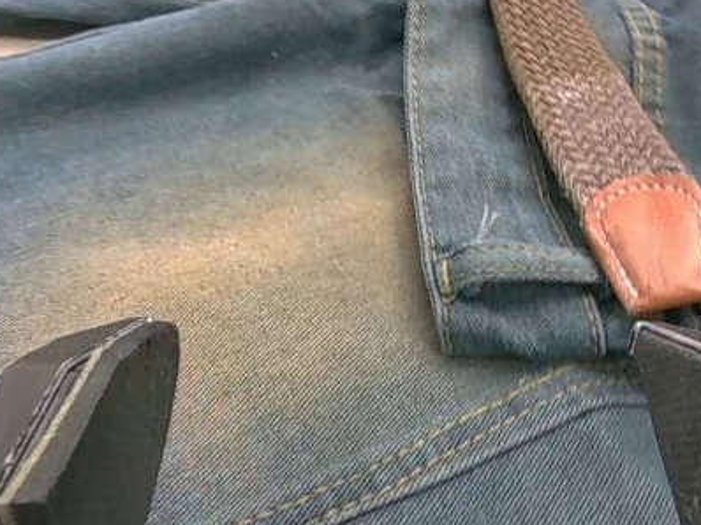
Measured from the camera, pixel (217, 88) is 8.9 in away.
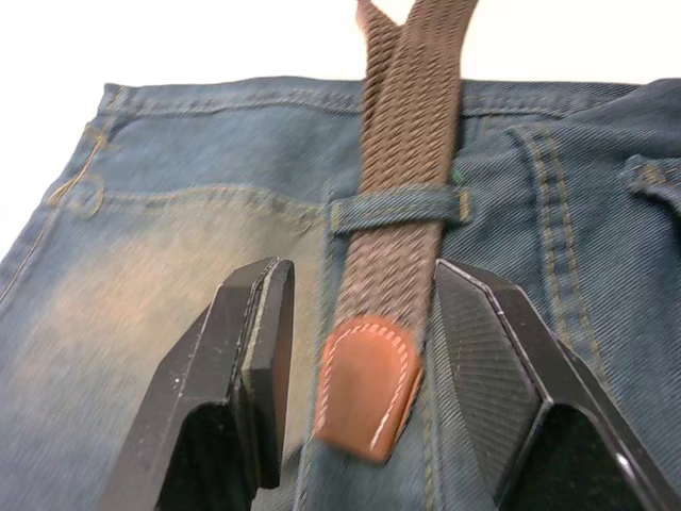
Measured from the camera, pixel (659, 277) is 4.9 in away.
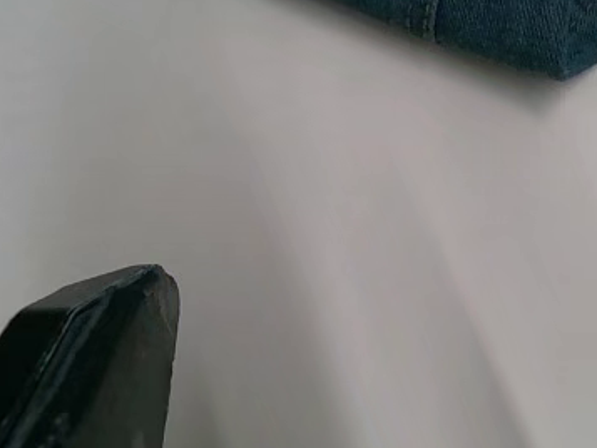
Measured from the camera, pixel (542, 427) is 6.1 in away.
